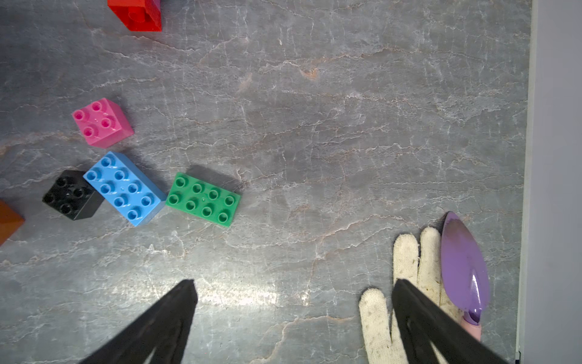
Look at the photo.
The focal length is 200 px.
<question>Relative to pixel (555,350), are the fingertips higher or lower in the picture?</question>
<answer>Higher</answer>
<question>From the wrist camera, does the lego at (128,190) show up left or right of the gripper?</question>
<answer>Left</answer>
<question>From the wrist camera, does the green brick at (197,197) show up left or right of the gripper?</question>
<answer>Left</answer>
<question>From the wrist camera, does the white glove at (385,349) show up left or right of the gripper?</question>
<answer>Right</answer>
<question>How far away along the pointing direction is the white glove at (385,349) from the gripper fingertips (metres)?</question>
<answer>Around 0.06 metres</answer>
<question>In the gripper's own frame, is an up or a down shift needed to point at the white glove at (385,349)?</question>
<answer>Down</answer>
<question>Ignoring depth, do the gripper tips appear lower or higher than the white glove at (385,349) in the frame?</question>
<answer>Higher</answer>
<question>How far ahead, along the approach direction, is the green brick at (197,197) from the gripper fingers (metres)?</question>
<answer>Around 0.11 metres</answer>
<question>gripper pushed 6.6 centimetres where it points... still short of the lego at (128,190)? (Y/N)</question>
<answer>Y</answer>
